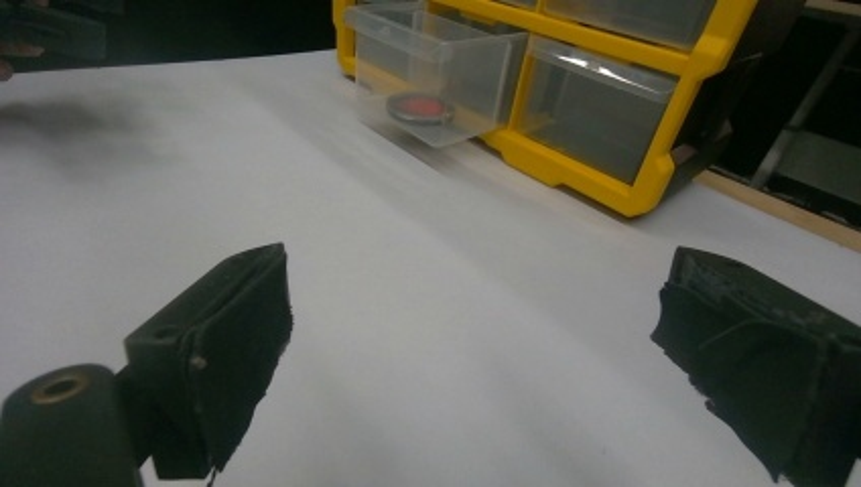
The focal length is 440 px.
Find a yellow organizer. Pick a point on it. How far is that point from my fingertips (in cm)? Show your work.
Where the fingertips would meet: at (464, 268), depth ≈ 11.2 cm
Yellow organizer: at (565, 39), depth ≈ 31.9 cm
Forward = object depth - fingertip depth = 31.9 - 11.2 = 20.7 cm
Right of the fingertips ≈ 9.0 cm
Down from the fingertips ≈ -15.4 cm
Total distance = √(forward² + right² + down²) = √(20.7² + 9.0² + (-15.4)²) = 27.3 cm
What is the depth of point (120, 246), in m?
0.252
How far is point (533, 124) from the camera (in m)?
0.374
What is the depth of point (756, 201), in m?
0.403
